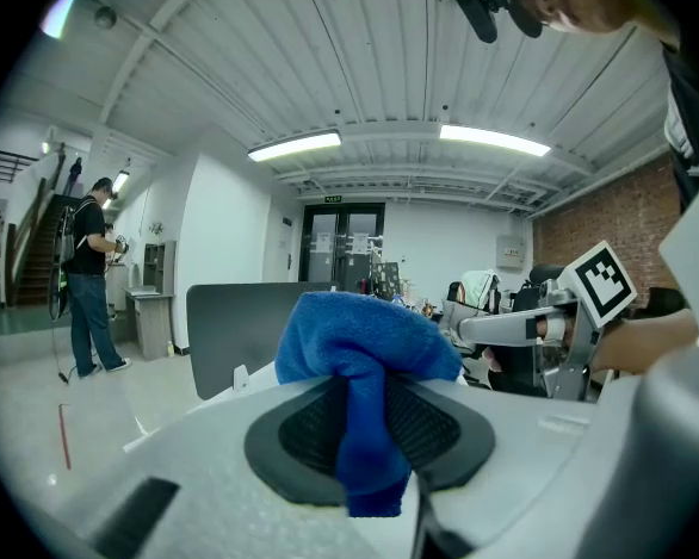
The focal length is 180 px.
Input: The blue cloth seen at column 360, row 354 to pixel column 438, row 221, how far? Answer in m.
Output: 3.82
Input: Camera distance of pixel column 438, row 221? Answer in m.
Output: 3.27
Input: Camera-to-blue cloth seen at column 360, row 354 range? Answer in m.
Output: 0.09
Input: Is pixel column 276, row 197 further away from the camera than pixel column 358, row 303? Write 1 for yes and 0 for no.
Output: 1
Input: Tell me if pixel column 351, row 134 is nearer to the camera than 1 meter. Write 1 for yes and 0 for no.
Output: 0
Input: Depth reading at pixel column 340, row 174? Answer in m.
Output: 2.74
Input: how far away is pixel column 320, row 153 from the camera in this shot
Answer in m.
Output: 2.45
